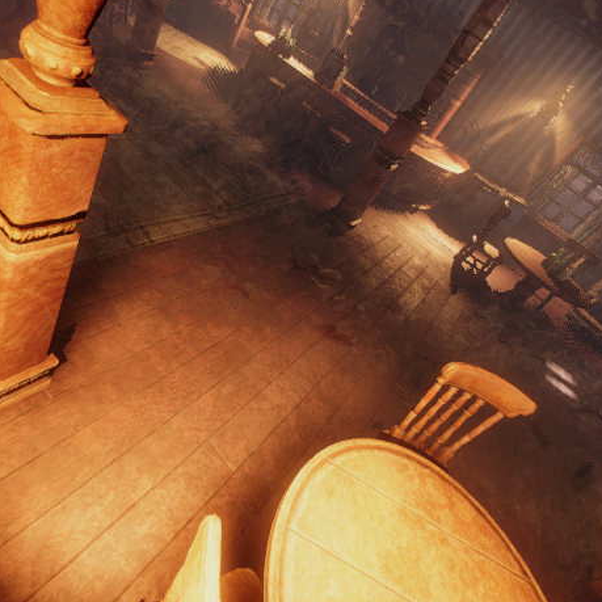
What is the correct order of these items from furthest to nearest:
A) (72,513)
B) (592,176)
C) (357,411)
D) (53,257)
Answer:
(592,176) → (357,411) → (72,513) → (53,257)

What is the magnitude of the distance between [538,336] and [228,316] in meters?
5.26

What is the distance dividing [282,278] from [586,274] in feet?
25.0

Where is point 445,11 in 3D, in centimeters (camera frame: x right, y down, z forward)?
(296, -603, 848)

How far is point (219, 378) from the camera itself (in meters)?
2.99

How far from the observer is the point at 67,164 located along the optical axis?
1.37 meters

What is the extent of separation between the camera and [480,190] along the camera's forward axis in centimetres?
807

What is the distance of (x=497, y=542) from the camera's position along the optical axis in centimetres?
218

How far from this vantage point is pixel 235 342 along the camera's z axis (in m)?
3.30

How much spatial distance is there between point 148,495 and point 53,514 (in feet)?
1.48

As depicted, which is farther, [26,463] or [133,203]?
[133,203]

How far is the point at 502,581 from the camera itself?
2.03 m

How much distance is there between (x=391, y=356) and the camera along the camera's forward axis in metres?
4.29

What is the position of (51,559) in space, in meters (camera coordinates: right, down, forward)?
(-1.09, 1.12, 1.85)

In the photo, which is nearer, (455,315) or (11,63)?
(11,63)

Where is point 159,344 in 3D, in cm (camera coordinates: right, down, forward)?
(-100, 29, 291)

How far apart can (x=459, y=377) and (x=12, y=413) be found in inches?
93.6

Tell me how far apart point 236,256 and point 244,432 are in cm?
187

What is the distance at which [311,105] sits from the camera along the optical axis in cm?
714

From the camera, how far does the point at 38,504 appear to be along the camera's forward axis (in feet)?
6.38

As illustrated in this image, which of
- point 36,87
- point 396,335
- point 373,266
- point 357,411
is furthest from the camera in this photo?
point 373,266

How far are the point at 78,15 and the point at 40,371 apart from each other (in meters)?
1.74

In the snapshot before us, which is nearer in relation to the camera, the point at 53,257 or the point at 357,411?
the point at 53,257
